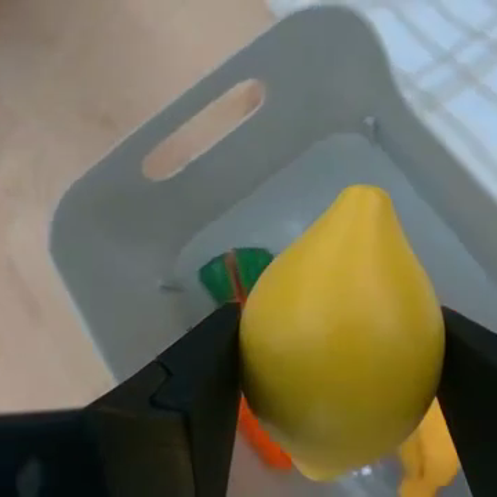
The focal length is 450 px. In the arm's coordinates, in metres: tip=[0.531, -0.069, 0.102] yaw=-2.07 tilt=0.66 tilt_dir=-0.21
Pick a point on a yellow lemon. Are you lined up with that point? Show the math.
Yellow lemon: at (343, 332)
Where the gripper would land if it went straight down: (347, 331)
Gap right in the image ≈ 0.004 m
Gap up in the image ≈ -0.003 m
Image right, in the arm's axes = (cos(yaw), sin(yaw)) = (cos(-2.07), sin(-2.07)) = (-0.479, -0.878)
Image up, in the arm's axes = (-sin(yaw), cos(yaw)) = (0.878, -0.479)
Move = gap right × image right + gap up × image up = 0.004 × (-0.479, -0.878) + (-0.003) × (0.878, -0.479) = (-0.005, -0.002) m
Goal = tip + move = (0.531, -0.069) + (-0.005, -0.002) = (0.526, -0.071) m
Length of the move = √((-0.005)² + (-0.002)²) = 0.005 m
Lined up (within 0.02 m)? 0.005 < 0.02, so yes
